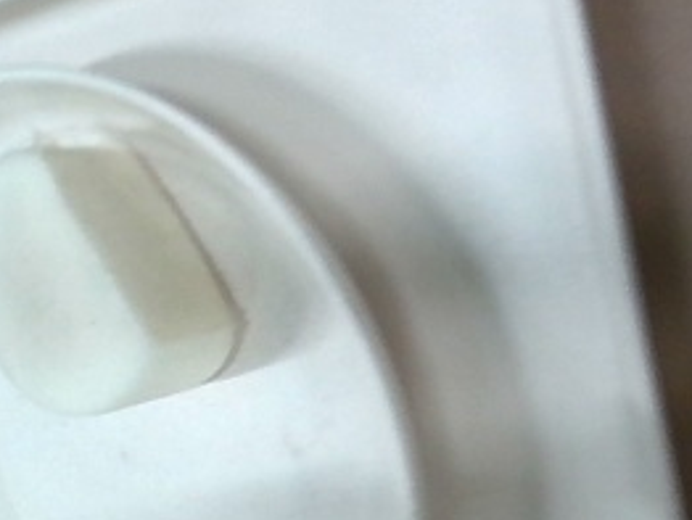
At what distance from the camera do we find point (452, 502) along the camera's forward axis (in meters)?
0.229

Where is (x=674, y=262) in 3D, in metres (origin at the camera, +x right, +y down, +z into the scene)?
(0.065, 0.001, 0.197)

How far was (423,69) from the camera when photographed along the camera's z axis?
8.51 inches

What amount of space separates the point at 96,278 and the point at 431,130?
8.7 cm

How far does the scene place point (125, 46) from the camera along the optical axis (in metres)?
0.267

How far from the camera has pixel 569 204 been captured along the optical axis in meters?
0.202

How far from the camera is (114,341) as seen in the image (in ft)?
0.808

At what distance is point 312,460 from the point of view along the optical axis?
0.248 meters

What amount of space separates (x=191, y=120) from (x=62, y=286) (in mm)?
50

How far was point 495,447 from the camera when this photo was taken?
220mm

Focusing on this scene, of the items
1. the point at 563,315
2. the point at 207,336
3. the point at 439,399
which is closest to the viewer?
the point at 563,315

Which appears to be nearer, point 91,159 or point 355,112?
point 355,112

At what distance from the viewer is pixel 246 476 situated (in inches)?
10.28

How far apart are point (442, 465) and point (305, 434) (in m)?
0.037

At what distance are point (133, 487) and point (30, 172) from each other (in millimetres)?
88

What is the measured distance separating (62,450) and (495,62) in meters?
0.170

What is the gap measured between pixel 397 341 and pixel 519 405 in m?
0.032

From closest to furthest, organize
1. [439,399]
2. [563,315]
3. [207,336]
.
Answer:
1. [563,315]
2. [439,399]
3. [207,336]

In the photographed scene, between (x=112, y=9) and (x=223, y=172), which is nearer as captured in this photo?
(x=223, y=172)

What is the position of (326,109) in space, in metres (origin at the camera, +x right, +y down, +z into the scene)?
(-0.004, -0.034, 0.233)

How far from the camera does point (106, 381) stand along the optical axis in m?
0.248

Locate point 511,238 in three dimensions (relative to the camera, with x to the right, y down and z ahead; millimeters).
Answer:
(35, -4, 210)

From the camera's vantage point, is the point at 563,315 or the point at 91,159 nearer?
the point at 563,315
